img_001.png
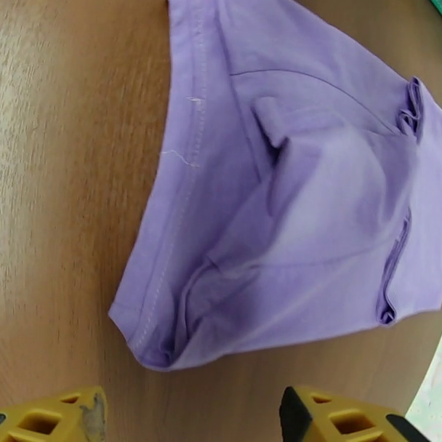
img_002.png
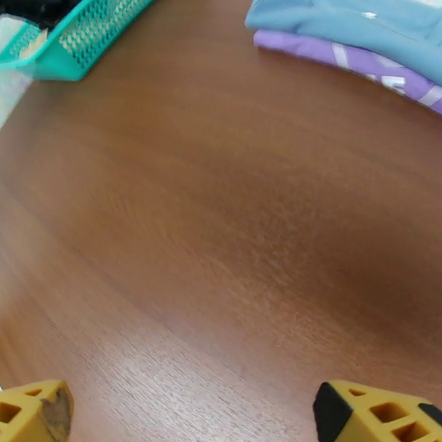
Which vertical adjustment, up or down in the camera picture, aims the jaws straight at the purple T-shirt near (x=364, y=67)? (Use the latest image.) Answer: up
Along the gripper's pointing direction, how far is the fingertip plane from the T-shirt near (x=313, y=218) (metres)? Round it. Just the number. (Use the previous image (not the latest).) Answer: 0.11
